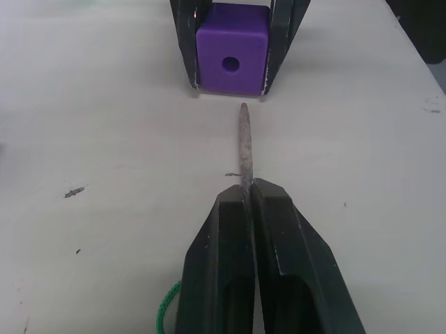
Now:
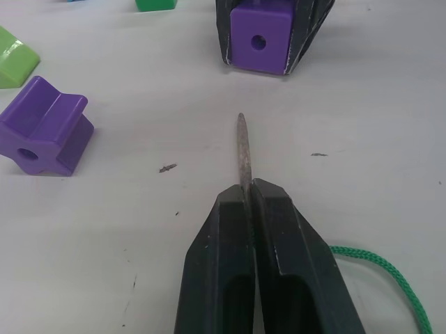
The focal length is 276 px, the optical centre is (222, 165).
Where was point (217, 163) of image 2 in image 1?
[177, 197]
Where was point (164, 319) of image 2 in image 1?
out of view
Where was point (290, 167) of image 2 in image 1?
hidden
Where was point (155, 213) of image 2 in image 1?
[108, 259]
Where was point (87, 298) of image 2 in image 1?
out of view
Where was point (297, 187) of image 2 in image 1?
hidden
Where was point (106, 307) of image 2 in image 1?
out of view
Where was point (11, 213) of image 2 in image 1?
out of view
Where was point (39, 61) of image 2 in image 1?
out of view
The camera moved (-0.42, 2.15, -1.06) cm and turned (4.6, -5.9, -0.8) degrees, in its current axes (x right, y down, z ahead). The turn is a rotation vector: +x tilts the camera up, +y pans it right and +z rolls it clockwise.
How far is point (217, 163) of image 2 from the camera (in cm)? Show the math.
In image 1: (177, 197)
Lens distortion: small
Without the rotation = (177, 197) rotated by (-4.6, 5.9, 0.8) degrees = (205, 219)
Shift in y = 219 - 163 = 56 px
Pixels from centre = 219 - 165 = 54 px
Depth = (focal length * move down - pixels from centre * move ahead) / shift = (276 * 2.15 - 54 * (-1.06)) / 56 = (593.4 - (-57.24)) / 56 = 650.64 / 56 = 11.6 cm
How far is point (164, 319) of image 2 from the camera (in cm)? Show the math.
In image 1: out of view, so can't triangulate
Estimated depth: about 8.4 cm
